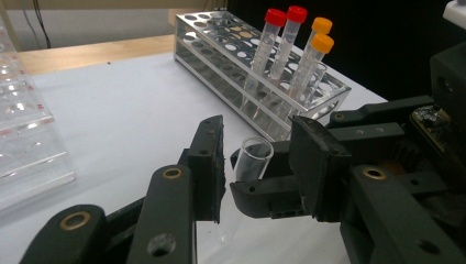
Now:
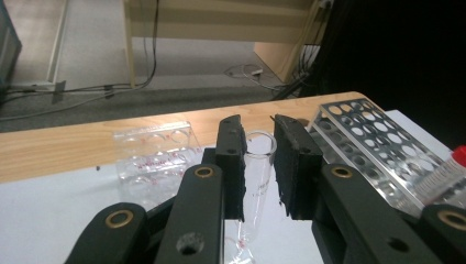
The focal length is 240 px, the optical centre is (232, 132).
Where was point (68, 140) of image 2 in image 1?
out of view
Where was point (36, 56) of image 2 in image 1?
out of view
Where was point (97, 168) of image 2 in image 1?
out of view
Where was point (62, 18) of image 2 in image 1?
out of view
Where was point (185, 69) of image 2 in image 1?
hidden
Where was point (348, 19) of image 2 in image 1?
out of view
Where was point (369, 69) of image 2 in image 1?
hidden
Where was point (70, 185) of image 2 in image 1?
out of view
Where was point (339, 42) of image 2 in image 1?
[242, 0]
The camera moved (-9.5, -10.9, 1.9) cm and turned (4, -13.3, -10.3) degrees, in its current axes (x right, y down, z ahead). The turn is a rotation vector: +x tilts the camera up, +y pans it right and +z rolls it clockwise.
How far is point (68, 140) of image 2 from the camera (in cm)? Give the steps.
In image 1: out of view, so can't triangulate
Depth by eye ~ 32.4 cm
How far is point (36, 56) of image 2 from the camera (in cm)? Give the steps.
In image 1: out of view, so can't triangulate
Depth by eye ~ 156.1 cm
